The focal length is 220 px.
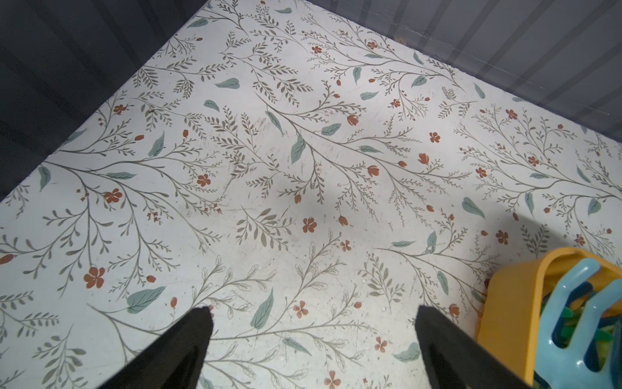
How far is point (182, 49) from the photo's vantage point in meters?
0.30

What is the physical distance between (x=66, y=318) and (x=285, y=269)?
19.3 centimetres

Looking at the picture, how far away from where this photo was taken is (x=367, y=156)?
0.922ft

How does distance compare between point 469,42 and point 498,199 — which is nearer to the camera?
point 498,199

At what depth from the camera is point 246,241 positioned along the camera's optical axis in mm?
229

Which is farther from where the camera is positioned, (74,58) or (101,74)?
(101,74)

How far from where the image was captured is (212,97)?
28.4cm

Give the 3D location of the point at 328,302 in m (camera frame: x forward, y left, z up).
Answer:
(0.218, -0.018, -0.101)

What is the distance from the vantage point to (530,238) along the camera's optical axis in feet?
0.88

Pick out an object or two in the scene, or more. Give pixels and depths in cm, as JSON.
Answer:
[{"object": "bare floral table", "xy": [269, 169], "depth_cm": 26.0}, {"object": "storage box", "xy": [511, 303], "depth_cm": 19.3}]

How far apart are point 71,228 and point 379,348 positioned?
32.0cm

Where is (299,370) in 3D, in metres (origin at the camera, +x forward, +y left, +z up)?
(0.197, 0.010, -0.149)

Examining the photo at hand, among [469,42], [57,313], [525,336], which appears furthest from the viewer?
[469,42]

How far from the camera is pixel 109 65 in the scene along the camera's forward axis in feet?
1.00

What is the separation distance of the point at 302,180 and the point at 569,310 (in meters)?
0.27

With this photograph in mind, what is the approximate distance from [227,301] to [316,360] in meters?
0.10

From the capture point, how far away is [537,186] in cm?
29.4

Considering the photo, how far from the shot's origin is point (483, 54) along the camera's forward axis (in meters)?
0.36
